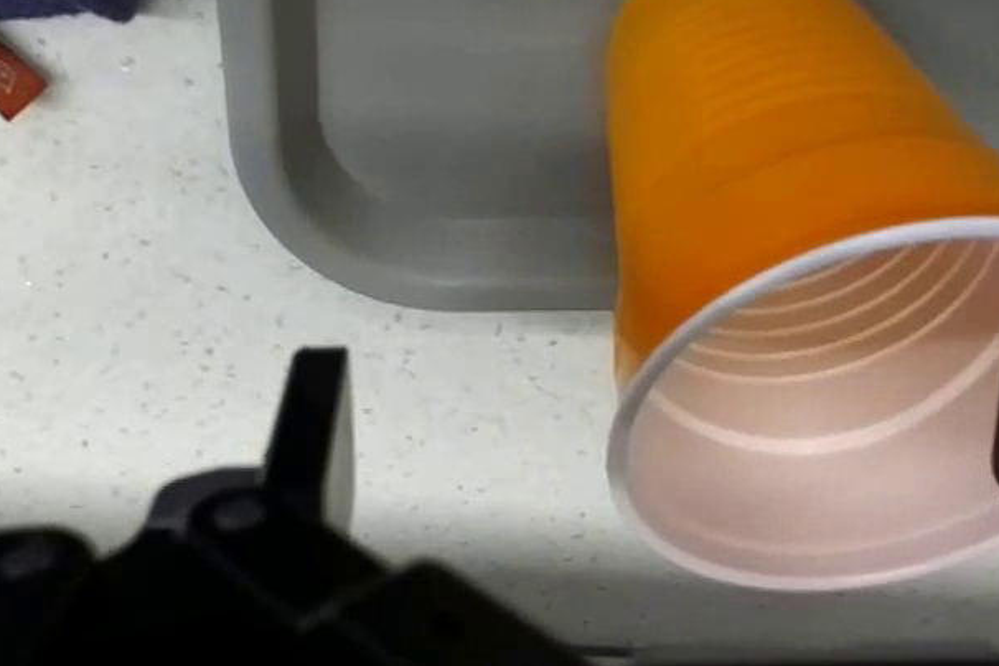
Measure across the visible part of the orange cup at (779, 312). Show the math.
Actual size ≈ 8.4 cm
Edges: (613, 491), (958, 120)
Size in pixels = √((958 − 613)² + (491 − 120)²) = 507 px
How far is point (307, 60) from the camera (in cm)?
28.0
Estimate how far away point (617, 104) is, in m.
0.26
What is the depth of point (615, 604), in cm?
45.0
